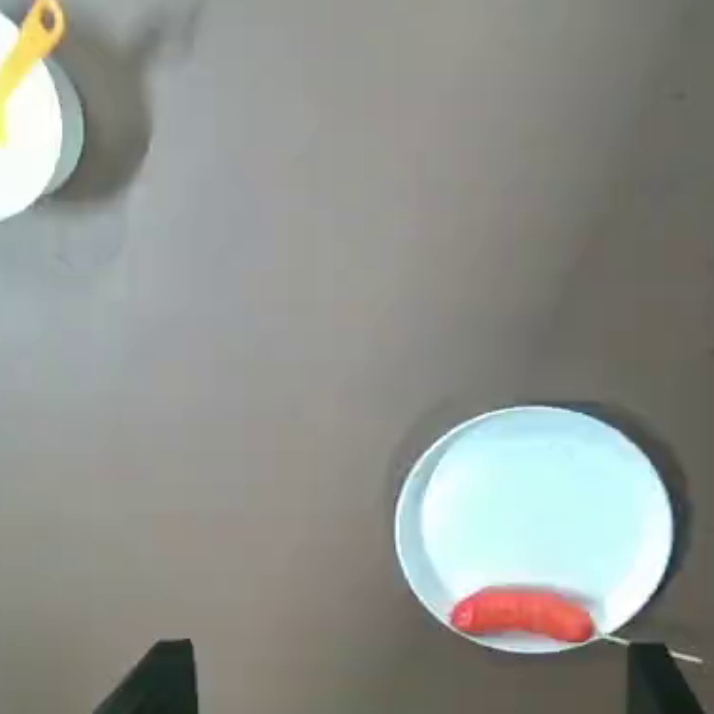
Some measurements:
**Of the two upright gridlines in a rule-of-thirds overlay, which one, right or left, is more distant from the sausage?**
Left.

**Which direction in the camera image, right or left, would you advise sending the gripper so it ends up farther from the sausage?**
Left.

